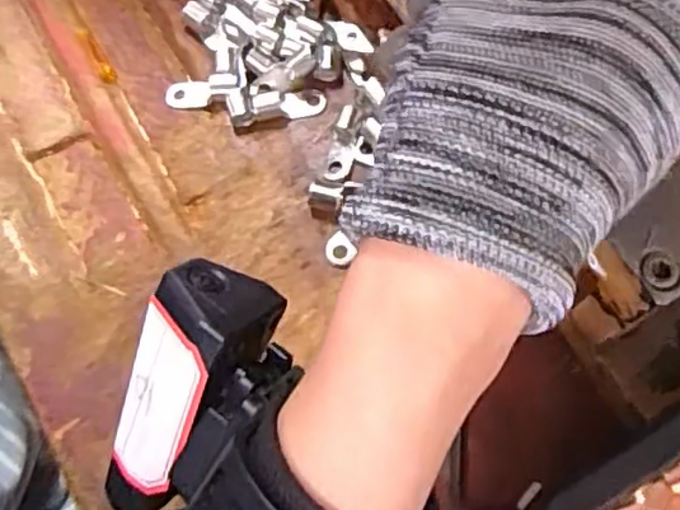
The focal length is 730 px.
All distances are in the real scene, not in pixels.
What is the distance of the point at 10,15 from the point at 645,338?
0.989 ft

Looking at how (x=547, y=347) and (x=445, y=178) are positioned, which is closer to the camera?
(x=445, y=178)

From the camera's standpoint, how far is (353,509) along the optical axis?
0.161 meters

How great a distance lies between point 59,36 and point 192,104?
0.073 meters

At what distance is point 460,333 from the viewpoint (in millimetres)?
152

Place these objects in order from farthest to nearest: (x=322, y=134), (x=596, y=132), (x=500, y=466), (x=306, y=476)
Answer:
(x=322, y=134)
(x=500, y=466)
(x=306, y=476)
(x=596, y=132)

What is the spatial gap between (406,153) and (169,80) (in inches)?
7.98

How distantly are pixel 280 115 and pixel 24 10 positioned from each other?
0.431 ft

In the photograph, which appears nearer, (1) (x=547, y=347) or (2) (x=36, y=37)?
(1) (x=547, y=347)

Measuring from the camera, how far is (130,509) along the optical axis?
222 mm

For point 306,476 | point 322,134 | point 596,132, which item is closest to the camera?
point 596,132

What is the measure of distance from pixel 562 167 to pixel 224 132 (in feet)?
0.647

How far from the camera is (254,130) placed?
31.1cm

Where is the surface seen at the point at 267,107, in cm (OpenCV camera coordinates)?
(-3.0, -6.3, 30.5)

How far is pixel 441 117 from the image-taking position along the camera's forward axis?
0.475 ft

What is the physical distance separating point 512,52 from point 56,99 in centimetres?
23.8

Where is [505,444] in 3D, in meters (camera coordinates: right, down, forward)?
(0.060, 0.066, 0.279)

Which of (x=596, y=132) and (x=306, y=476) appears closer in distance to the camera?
(x=596, y=132)

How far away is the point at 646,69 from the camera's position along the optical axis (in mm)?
140

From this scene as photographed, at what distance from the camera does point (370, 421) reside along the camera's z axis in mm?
158

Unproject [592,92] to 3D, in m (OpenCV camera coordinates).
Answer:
(0.050, -0.032, 0.139)

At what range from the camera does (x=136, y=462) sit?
215 mm

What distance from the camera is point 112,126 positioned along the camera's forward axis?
12.37 inches
